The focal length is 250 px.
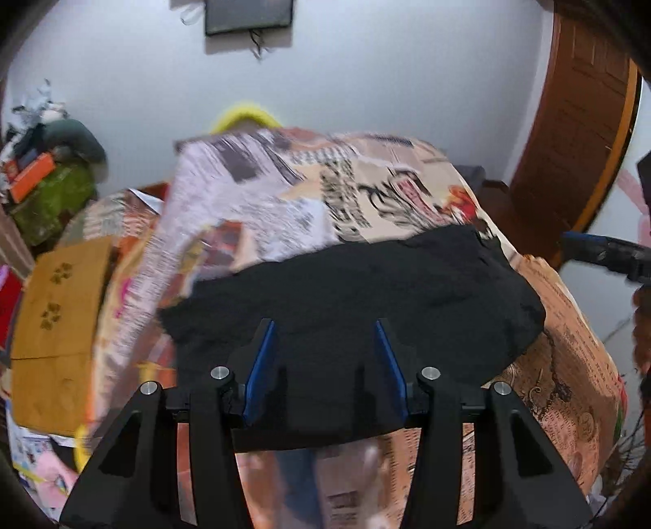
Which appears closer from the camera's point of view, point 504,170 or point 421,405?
point 421,405

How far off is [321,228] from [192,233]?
212 millimetres

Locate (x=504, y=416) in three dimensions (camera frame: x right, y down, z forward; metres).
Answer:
(0.053, 0.046, 0.049)

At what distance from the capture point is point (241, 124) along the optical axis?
108.1 cm

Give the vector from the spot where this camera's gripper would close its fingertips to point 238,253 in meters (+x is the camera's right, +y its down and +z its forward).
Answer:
(-0.133, -0.048, 0.230)

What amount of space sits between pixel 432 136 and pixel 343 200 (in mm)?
1306

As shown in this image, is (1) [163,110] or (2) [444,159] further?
(1) [163,110]

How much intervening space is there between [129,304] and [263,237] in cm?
24.9

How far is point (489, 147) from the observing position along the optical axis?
1486 millimetres

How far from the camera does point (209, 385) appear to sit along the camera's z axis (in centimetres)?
6.7

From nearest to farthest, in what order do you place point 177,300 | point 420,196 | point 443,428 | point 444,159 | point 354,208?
point 443,428 → point 177,300 → point 354,208 → point 420,196 → point 444,159

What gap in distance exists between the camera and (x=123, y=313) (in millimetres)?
278

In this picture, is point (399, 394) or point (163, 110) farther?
point (163, 110)

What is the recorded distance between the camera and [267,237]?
391 millimetres

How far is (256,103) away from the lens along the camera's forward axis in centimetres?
102.2

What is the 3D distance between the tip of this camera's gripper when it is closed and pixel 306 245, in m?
0.26

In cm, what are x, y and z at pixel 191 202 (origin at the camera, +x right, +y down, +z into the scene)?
(-23.2, -10.3, 37.6)

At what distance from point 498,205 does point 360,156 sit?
166.5 cm

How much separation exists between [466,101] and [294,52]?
3.639 feet

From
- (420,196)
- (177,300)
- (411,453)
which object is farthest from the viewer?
(420,196)

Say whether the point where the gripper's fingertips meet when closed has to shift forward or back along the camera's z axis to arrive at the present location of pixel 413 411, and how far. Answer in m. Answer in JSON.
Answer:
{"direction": "back", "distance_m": 0.070}

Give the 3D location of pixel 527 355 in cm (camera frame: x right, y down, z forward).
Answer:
(28.3, 13.1, 24.9)

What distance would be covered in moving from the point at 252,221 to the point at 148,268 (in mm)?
195

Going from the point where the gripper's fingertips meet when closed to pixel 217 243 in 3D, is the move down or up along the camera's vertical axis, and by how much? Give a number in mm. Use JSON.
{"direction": "up", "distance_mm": 63}

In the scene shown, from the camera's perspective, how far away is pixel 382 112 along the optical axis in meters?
1.21

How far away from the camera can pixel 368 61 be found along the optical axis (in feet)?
3.15

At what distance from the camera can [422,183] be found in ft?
1.83
